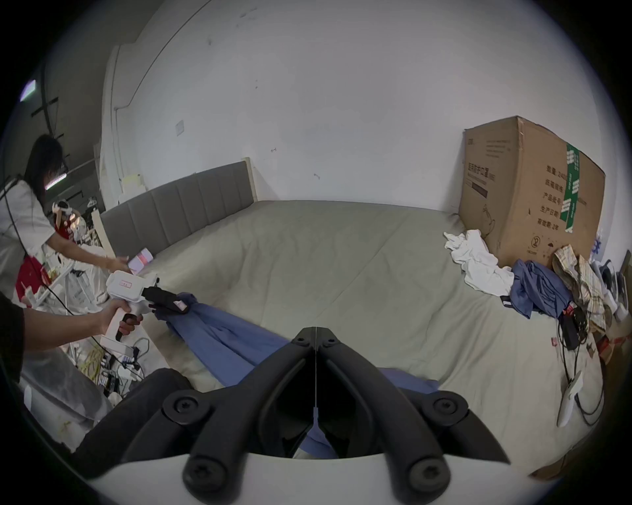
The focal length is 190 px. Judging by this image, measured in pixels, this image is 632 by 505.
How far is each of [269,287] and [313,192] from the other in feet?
3.104

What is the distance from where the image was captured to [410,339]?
0.313m

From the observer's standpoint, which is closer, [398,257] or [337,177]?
[398,257]

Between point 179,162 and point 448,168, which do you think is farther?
point 179,162

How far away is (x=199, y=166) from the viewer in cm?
165.8

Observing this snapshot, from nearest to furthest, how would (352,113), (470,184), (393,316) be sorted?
(393,316) < (470,184) < (352,113)

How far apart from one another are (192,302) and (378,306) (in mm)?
454

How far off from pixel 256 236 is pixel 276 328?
531mm

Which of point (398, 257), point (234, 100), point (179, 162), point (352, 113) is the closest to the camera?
point (398, 257)

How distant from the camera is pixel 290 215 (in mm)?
1016

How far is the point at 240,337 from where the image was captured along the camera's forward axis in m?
0.339

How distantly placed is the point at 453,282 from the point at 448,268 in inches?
2.62

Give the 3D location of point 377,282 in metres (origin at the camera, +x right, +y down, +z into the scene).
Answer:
(0.161, 0.079, 0.472)

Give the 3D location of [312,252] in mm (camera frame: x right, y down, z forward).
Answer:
(-11, 0, 638)

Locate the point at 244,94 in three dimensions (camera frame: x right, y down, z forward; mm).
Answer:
(-571, -1259, 1059)

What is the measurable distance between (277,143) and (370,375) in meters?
1.441

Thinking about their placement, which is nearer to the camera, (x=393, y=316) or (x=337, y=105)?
(x=393, y=316)

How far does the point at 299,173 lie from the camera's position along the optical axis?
1.248m

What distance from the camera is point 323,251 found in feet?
2.104

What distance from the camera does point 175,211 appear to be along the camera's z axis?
888mm

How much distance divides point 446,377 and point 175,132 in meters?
2.928

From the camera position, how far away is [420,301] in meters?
0.395

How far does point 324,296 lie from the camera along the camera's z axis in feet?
1.479
